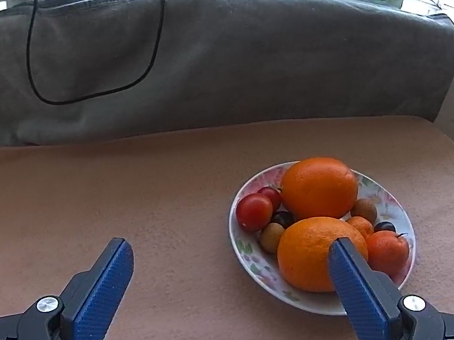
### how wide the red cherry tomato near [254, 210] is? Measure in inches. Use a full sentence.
The width across the red cherry tomato near [254, 210] works out to 1.3 in.

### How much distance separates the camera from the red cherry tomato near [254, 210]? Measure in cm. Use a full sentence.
Along the camera's viewing axis, the red cherry tomato near [254, 210] is 25.3 cm out.

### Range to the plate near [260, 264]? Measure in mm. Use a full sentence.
From the viewpoint of this photo, the plate near [260, 264] is 241 mm away.

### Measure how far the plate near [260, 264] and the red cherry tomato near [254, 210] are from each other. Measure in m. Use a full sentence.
The vector from the plate near [260, 264] to the red cherry tomato near [254, 210] has a length of 0.045 m.

